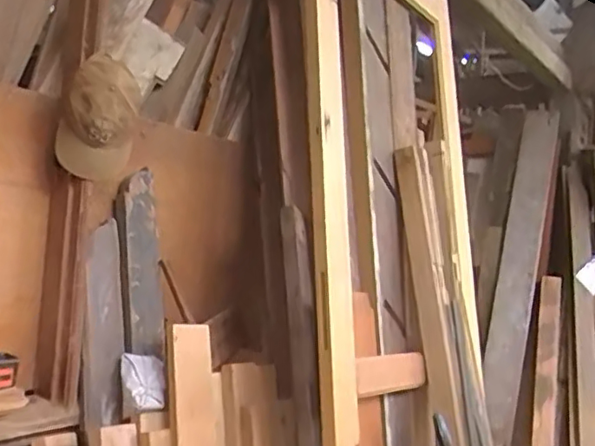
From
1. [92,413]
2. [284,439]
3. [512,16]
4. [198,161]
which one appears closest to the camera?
[92,413]

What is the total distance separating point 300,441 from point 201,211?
0.725 meters

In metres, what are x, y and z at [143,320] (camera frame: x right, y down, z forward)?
(-0.372, 0.236, 1.430)

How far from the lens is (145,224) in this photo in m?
1.470

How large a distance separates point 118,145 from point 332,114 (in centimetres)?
46.9

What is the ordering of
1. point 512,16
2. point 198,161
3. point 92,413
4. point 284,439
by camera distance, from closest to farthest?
point 92,413 → point 284,439 → point 198,161 → point 512,16

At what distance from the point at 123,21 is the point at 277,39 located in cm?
41.5

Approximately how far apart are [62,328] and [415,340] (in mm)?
897

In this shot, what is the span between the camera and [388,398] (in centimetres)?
161.6

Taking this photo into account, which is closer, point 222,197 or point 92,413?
point 92,413

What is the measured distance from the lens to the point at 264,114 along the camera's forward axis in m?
1.694

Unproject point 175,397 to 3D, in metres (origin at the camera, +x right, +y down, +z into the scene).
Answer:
(-0.272, 0.391, 1.325)

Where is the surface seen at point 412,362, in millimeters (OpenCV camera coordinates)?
(303, 367, 1562)

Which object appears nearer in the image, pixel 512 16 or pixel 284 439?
pixel 284 439

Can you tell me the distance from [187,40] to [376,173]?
2.013ft

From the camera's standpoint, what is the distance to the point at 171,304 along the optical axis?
1.467 meters

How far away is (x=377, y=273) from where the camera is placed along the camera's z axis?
1632 mm

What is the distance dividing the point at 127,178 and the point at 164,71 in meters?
0.291

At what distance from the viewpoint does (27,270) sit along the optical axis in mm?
1346

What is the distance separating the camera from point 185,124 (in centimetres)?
164.5

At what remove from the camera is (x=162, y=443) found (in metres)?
1.295

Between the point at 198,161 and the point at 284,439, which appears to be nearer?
the point at 284,439

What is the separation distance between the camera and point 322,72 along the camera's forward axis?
1.312m
